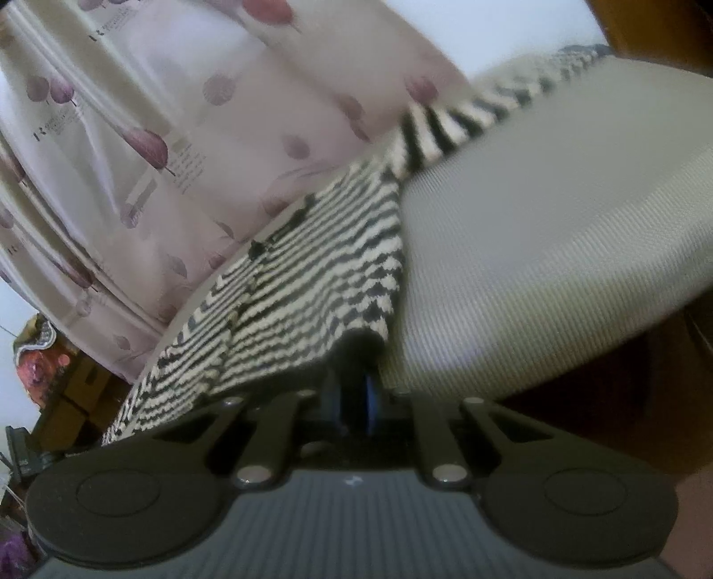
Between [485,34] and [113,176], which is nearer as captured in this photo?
[485,34]

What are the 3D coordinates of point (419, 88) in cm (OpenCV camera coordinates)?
(14.0, -44.6, 60.2)

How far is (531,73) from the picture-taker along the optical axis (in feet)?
1.149

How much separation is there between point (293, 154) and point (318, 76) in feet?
0.638

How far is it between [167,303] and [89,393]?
1.921 feet

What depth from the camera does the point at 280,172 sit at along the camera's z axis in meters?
0.728

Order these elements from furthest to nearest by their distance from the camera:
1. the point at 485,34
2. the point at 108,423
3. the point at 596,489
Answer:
the point at 108,423 > the point at 485,34 > the point at 596,489

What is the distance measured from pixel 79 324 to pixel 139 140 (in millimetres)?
894

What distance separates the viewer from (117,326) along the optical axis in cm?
106.7

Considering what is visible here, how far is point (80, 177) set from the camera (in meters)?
0.687

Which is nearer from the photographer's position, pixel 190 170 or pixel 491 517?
pixel 491 517

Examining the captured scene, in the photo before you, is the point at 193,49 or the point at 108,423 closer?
the point at 193,49

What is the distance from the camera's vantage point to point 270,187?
2.447 feet

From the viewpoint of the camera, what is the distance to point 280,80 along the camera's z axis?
0.599 m

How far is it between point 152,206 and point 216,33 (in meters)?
0.491

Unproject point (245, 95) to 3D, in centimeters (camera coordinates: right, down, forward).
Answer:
(-23.8, -45.0, 61.6)

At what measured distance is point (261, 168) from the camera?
0.720 meters

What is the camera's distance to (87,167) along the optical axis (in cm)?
68.5

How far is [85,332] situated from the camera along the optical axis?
3.415 ft

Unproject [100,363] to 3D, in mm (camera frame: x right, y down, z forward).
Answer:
(-1019, 261, 1058)

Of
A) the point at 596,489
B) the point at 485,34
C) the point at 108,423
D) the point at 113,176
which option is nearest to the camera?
the point at 596,489

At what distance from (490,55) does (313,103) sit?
1.359 ft

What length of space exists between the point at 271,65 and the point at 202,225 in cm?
44.0
